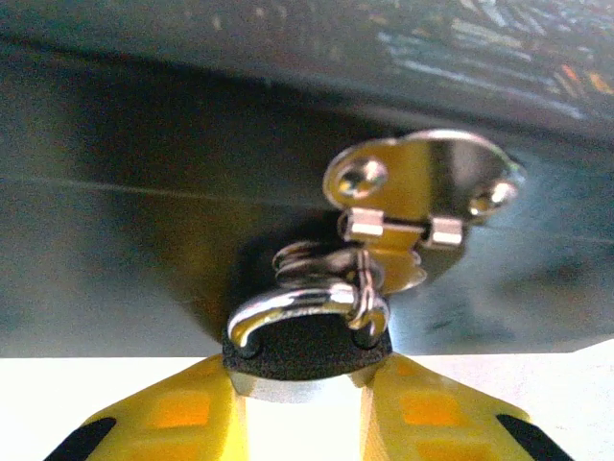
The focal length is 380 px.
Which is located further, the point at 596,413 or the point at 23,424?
the point at 596,413

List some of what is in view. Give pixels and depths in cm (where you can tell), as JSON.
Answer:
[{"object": "padlock", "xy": [307, 351], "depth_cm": 7.0}, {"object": "black box", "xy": [144, 211]}, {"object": "silvery shackle", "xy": [288, 305]}, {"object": "shiny metal hasp", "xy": [417, 192]}]

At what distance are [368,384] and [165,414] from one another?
0.039m

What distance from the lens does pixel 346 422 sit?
0.284 meters

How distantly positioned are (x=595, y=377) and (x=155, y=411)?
1.388 feet

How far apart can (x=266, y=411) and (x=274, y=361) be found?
22.3 centimetres

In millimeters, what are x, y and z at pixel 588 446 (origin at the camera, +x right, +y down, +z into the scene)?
(286, 213, 372)

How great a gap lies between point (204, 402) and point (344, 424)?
0.251 meters

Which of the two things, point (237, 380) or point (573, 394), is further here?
point (573, 394)

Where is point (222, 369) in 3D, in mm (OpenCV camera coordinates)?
(-17, 29, 80)

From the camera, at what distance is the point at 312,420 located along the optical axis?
0.277 meters

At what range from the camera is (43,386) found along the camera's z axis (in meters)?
0.219

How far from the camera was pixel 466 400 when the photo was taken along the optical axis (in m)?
0.066

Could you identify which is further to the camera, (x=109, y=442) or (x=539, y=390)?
(x=539, y=390)

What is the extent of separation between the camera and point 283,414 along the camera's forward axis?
270 mm

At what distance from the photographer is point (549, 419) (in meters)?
0.346

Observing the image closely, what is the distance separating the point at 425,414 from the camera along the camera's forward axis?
0.215ft

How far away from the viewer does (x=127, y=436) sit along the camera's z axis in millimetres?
57
